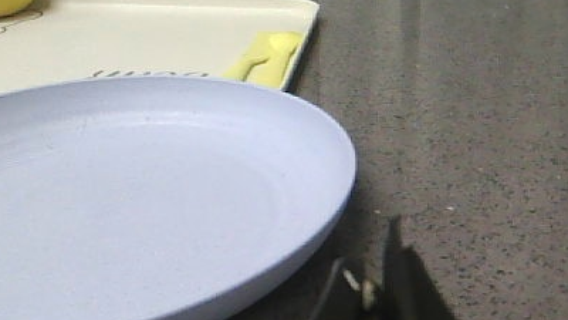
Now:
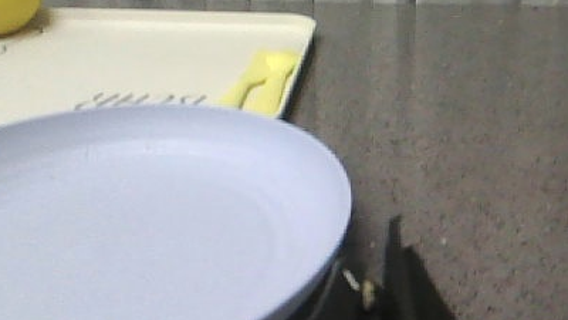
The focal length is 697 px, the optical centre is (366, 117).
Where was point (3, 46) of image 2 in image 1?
[3, 27]
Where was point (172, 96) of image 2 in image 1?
[174, 72]
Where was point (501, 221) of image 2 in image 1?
[510, 190]
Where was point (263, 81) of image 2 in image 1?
[266, 59]
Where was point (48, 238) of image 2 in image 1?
[44, 203]
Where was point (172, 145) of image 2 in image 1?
[172, 116]
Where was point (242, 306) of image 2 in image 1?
[242, 267]
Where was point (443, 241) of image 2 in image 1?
[451, 208]
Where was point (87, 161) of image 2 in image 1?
[85, 130]
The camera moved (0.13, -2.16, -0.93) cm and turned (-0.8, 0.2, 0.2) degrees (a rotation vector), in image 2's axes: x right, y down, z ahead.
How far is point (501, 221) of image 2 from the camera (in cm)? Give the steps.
In image 1: (510, 190)
Lens distortion: small
With the camera's turn undone = (510, 190) rotated by (0.8, -0.2, -0.2) degrees = (508, 180)
Disparity in y = 180 - 221 = -41 px
Pixels from centre = 180 - 117 = 63 px
Depth = (focal length * move down - pixels from centre * move ahead) / disparity = (697 * (-2.16) - 63 * (-0.93)) / (-41) = (-1505.52 - (-58.59)) / (-41) = -1446.93 / (-41) = 35.3 cm
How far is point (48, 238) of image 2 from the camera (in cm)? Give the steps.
In image 1: (44, 203)
Lens distortion: small
With the camera's turn undone = (44, 203) rotated by (0.8, -0.2, -0.2) degrees = (42, 194)
Disparity in y = 194 - 238 = -44 px
Pixels from centre = 194 - 117 = 77 px
Depth = (focal length * move down - pixels from centre * move ahead) / disparity = (697 * (-2.16) - 77 * (-0.93)) / (-44) = (-1505.52 - (-71.61)) / (-44) = -1433.91 / (-44) = 32.6 cm
